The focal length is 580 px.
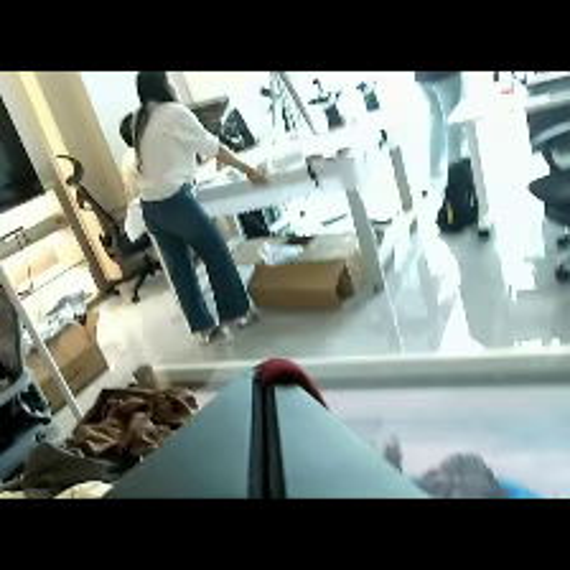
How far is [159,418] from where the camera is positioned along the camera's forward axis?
1.234m

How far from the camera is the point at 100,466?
109.6 centimetres

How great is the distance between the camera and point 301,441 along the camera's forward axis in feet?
0.384

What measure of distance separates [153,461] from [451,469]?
903mm

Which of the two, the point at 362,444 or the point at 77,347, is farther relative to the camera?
the point at 77,347

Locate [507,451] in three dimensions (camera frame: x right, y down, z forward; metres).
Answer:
(0.405, 0.211, 0.915)

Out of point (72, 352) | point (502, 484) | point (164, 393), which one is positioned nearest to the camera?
point (502, 484)

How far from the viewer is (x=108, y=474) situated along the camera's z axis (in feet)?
3.624

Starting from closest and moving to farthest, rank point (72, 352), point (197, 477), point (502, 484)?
point (197, 477) < point (502, 484) < point (72, 352)

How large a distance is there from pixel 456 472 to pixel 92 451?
2.153 ft

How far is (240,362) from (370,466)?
1.372 m

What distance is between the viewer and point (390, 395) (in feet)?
3.724

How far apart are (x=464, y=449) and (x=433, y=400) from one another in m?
0.146

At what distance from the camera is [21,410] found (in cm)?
209.9

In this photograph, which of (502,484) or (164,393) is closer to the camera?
(502,484)

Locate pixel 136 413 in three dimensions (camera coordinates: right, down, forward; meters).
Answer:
(-0.234, 0.203, 1.222)

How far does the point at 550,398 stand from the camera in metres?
0.992

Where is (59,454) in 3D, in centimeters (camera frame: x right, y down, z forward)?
(-35.6, 26.0, 110.4)

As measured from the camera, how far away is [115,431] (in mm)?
1178

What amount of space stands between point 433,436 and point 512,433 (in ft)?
0.402

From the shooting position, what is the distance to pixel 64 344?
3.260 meters

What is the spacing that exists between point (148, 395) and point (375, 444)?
51.5 cm

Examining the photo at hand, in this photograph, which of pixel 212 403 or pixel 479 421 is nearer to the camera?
pixel 212 403
